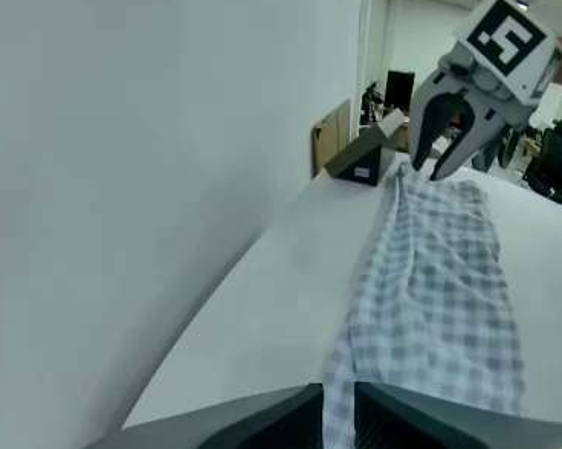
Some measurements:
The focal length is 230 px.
1. How much distance separates the camera from the spot at (477, 219)?
0.283 meters
2. At what distance from the camera does the spot at (243, 310) appear?
0.237 meters
3. Range to the spot at (539, 246)?
0.221 meters
4. How far is it from the spot at (243, 310) over to the spot at (374, 153)?
0.304 meters
5. Can you estimate how far the spot at (449, 362) is from the spot at (179, 182)?
0.395 meters
6. Depth reading at the spot at (374, 153)?
0.353 meters
7. Need to know if the spot at (179, 182) is further from the camera than the spot at (439, 396). (Y/N)
Y
8. Please report the distance between the lens and the spot at (449, 362).
0.144 meters
